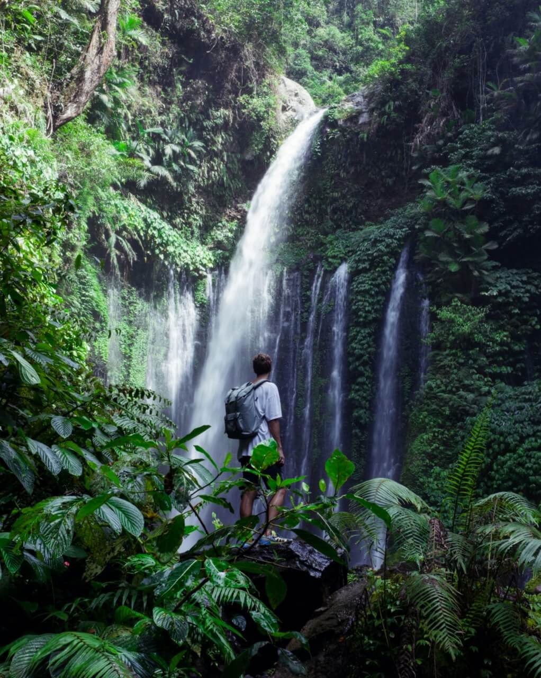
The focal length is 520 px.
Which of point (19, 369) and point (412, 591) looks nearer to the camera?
point (19, 369)

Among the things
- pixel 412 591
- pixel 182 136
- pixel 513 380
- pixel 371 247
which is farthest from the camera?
pixel 182 136

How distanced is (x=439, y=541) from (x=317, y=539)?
4.15 ft

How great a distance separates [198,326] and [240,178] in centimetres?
577

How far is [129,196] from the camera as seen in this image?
51.5ft

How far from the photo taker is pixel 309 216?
56.5 feet

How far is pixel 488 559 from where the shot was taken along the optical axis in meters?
2.16

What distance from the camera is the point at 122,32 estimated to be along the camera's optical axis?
14.8m

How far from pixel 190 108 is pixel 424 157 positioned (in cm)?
817

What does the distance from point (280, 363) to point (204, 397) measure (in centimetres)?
267

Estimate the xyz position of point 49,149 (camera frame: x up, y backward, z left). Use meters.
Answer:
(3.77, -10.32, 4.40)

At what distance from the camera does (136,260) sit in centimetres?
1599

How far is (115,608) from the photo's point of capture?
1496 millimetres

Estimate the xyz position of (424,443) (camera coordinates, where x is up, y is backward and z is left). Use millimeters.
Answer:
(-2142, -10680, -3166)

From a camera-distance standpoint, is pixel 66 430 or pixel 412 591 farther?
pixel 412 591

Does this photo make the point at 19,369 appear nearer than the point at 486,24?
Yes

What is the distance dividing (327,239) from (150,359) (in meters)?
6.63

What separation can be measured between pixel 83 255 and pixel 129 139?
4.42 m

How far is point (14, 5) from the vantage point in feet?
34.7

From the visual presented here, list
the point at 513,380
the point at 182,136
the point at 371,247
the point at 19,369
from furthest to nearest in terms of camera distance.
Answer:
1. the point at 182,136
2. the point at 371,247
3. the point at 513,380
4. the point at 19,369

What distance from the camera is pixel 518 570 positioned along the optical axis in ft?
7.51

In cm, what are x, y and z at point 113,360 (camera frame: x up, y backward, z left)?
(-61, -1475, 446)

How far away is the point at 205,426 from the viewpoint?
158 centimetres
